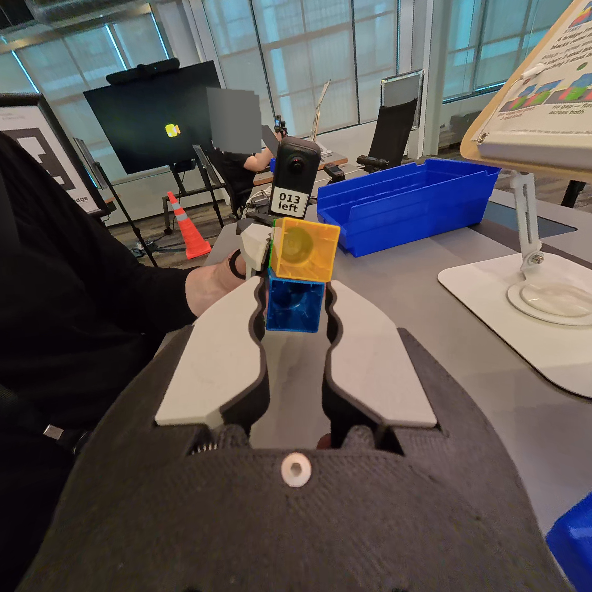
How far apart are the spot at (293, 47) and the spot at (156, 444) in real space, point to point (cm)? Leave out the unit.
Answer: 572.2
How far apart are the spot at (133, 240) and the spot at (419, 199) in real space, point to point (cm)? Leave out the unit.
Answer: 471.6
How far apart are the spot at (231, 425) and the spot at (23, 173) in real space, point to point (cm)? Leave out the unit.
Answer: 40.1
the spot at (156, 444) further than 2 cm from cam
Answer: yes
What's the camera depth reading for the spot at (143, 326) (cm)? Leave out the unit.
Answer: 38.5
